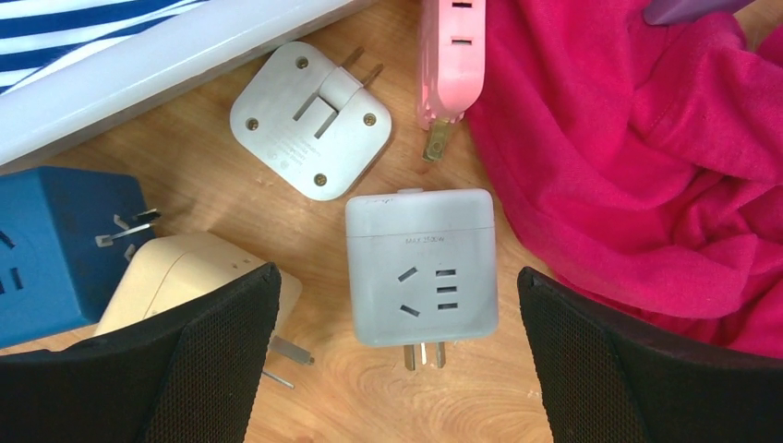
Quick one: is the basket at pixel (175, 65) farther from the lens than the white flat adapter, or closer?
closer
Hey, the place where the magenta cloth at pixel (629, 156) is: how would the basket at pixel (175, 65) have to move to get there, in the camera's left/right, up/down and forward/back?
right by 162 millimeters; down by 6 millimeters; forward by 93 millimeters
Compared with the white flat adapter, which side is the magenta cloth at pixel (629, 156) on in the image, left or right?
right
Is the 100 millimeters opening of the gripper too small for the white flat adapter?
nope
